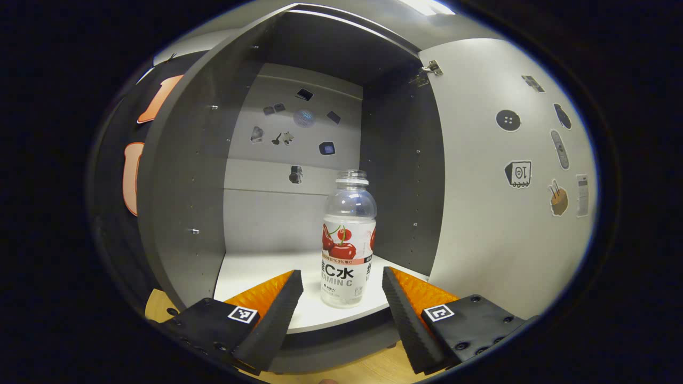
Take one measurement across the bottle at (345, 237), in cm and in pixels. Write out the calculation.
Real span ~ 5.7 cm
Edges: (323, 236), (373, 240)
Apparent span = sqrt((373 - 323)**2 + (240 - 236)**2) = 50 px
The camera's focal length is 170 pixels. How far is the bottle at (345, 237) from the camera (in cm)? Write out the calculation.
Distance from the camera = focal length * real span / apparent span = 170 * 5.7 / 50 = 19.4 cm
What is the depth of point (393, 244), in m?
0.366
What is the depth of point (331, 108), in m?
0.474
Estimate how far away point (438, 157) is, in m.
0.283
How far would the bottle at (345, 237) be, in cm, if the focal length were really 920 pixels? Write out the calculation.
Distance from the camera = focal length * real span / apparent span = 920 * 5.7 / 50 = 104.9 cm
